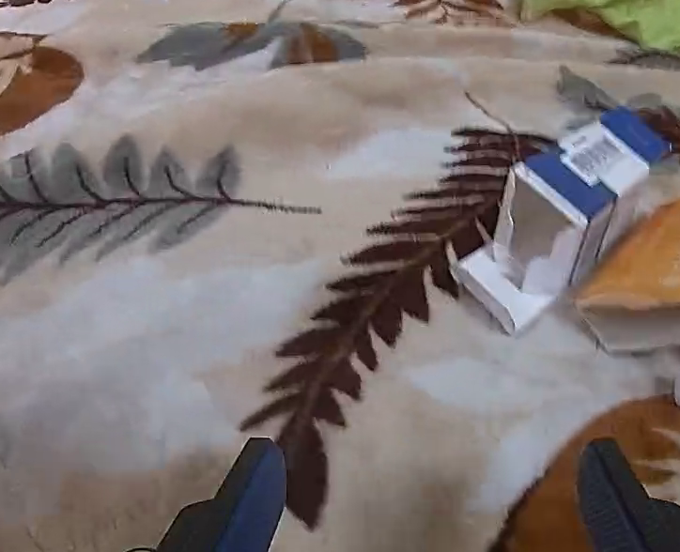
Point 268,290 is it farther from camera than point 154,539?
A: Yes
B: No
A
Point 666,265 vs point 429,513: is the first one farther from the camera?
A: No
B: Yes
B
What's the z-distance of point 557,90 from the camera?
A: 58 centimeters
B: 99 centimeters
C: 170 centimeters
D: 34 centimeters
D
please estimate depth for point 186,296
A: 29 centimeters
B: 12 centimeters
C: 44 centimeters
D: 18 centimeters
D
